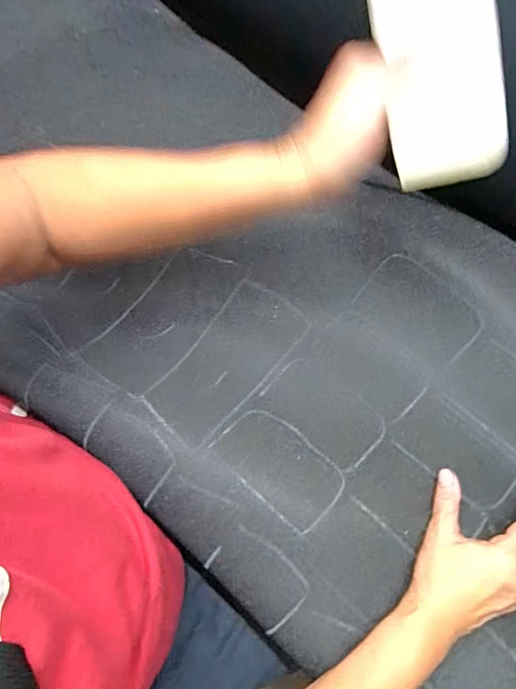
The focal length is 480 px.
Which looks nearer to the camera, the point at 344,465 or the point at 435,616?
the point at 435,616

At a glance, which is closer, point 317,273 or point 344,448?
point 344,448

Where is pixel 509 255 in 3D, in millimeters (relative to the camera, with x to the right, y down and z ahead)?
(227, -78, 431)

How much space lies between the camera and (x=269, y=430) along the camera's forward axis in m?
0.414

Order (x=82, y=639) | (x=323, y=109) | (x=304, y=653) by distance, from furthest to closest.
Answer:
(x=304, y=653) > (x=323, y=109) > (x=82, y=639)

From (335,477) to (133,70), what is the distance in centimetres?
52.9

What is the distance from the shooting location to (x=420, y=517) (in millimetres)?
384

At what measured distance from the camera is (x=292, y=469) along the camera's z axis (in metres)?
0.395

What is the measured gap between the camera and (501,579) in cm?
32.5

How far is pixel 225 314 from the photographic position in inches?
18.51

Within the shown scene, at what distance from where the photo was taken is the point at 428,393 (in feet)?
1.409

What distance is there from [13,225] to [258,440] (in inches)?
9.58

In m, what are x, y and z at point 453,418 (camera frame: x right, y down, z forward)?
(0.176, 0.068, 0.423)

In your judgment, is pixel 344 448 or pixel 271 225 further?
pixel 271 225

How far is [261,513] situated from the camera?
0.377 m

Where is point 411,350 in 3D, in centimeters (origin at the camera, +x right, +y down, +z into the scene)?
(14.3, 0.7, 43.9)

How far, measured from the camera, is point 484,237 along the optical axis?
437 mm

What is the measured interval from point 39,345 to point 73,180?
17.5 cm

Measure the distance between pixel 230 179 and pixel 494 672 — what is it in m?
0.422

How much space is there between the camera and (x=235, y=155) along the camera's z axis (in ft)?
1.079

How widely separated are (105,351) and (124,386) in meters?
0.047

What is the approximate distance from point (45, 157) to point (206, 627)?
0.426 m

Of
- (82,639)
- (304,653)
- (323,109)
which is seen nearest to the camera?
(82,639)
